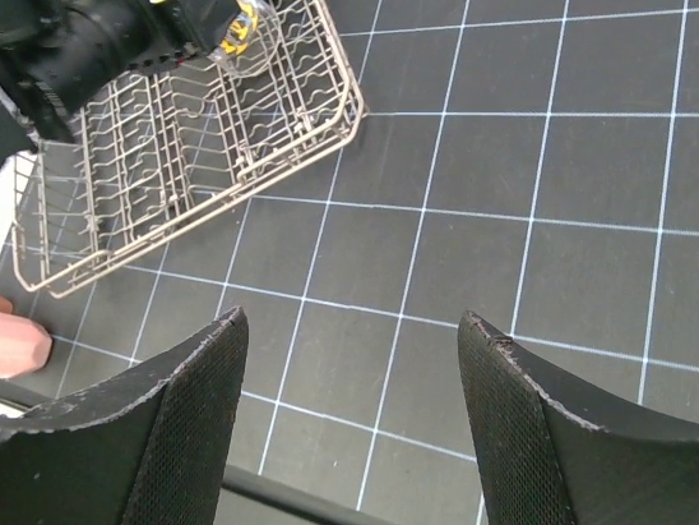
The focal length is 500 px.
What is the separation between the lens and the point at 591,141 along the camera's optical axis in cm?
45.1

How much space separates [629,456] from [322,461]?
453mm

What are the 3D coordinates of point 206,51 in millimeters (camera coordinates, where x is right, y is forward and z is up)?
(-120, 417, 176)

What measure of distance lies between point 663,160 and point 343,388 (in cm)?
35.3

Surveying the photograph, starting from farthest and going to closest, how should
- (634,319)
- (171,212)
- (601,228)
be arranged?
(171,212) > (601,228) > (634,319)

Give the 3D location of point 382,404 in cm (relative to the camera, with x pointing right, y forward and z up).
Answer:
(3.0, 46.5, -13.2)

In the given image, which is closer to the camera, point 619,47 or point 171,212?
point 619,47

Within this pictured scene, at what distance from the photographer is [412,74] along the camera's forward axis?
549 millimetres

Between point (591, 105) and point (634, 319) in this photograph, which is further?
point (591, 105)

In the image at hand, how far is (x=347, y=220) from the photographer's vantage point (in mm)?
532

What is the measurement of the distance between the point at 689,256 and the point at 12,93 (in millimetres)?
516

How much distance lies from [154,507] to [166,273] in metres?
0.564

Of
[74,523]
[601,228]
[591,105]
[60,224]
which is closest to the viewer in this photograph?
[74,523]

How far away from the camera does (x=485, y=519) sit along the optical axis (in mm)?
405

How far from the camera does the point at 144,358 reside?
592 millimetres

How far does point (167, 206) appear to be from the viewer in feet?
2.062

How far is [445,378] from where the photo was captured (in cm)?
44.7

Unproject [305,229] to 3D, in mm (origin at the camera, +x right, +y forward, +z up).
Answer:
(-48, 550, 36)

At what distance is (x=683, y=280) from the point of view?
39.2cm

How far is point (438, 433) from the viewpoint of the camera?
43.8cm

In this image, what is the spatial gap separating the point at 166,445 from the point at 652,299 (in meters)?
0.416

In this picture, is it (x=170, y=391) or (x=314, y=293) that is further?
(x=314, y=293)

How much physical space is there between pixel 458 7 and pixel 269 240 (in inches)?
13.23
